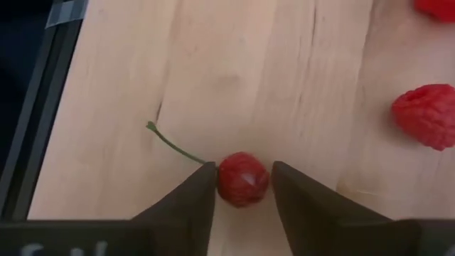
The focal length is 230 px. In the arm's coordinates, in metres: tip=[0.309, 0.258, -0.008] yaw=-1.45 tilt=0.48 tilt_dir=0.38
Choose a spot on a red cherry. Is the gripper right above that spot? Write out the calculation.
Red cherry: pixel (243, 180)
Going straight down, the gripper lands at: (248, 168)
Gap right in the image ≈ -0.001 m
Gap up in the image ≈ -0.004 m
Image right, in the arm's axes = (cos(yaw), sin(yaw)) = (cos(-1.45), sin(-1.45)) = (0.121, -0.993)
Image up, in the arm's axes = (-sin(yaw), cos(yaw)) = (0.993, 0.121)
Move = gap right · image right + gap up · image up = -0.001 · (0.121, -0.993) + (-0.004) · (0.993, 0.121) = (-0.004, 0.001) m
Goal = tip + move = (0.309, 0.258) + (-0.004, 0.001) = (0.305, 0.259) m
Distance to move = √((-0.004)² + 0.001²) = 0.004 m
Lined up (within 0.02 m)? 0.004 < 0.02, so yes
